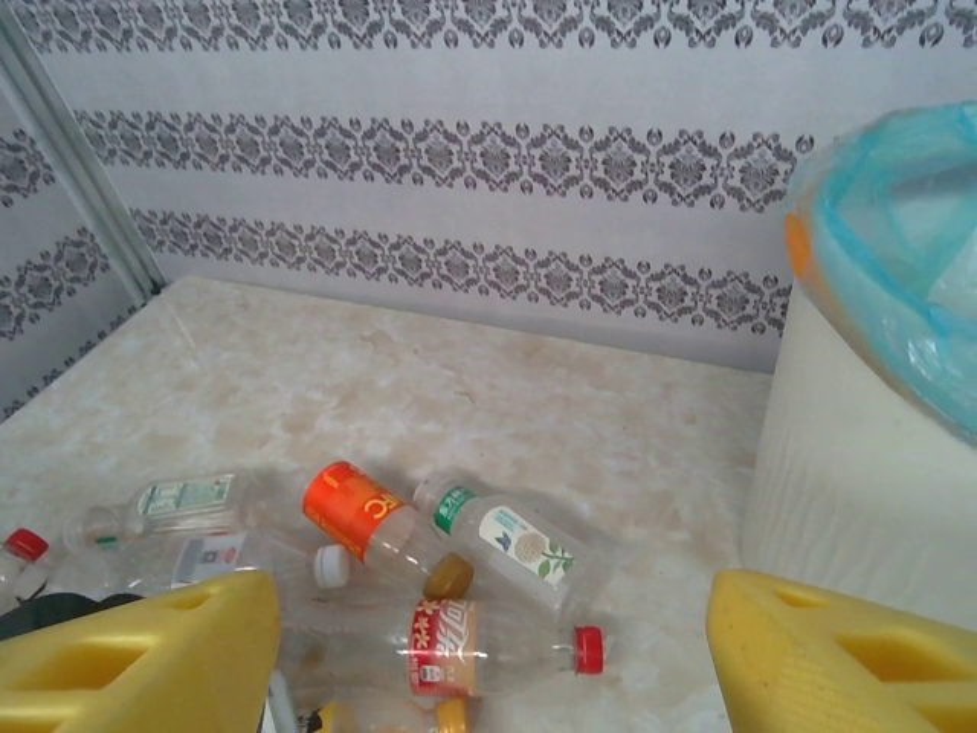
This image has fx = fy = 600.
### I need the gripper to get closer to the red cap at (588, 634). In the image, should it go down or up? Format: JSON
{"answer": "down"}

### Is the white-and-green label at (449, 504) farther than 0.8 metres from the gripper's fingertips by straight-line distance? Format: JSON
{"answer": false}

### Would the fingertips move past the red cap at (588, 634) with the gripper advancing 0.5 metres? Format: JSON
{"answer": true}

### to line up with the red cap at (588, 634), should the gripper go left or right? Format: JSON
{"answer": "right"}

